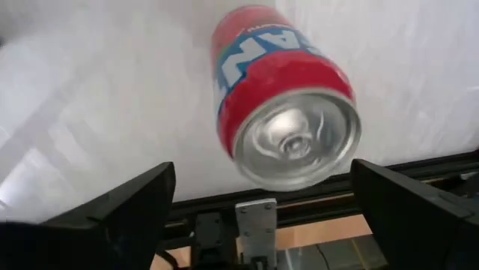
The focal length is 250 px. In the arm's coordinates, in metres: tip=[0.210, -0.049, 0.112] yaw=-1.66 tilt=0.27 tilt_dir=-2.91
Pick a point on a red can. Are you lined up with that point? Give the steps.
Red can: pixel (284, 98)
Where the gripper would land: (261, 176)
Gap right in the picture ≈ 0.006 m
Gap up in the picture ≈ 0.039 m
Picture right, in the arm's axes = (cos(yaw), sin(yaw)) = (cos(-1.66), sin(-1.66)) = (-0.089, -0.996)
Picture up, in the arm's axes = (-sin(yaw), cos(yaw)) = (0.996, -0.089)
Move = gap right · picture right + gap up · picture up = 0.006 · (-0.089, -0.996) + 0.039 · (0.996, -0.089) = (0.038, -0.009) m
Target = tip + move = (0.210, -0.049) + (0.038, -0.009) = (0.248, -0.058) m
Length of the move = √(0.038² + (-0.009)²) = 0.039 m
Lined up (within 0.02 m)? 0.039 ≥ 0.02, so no
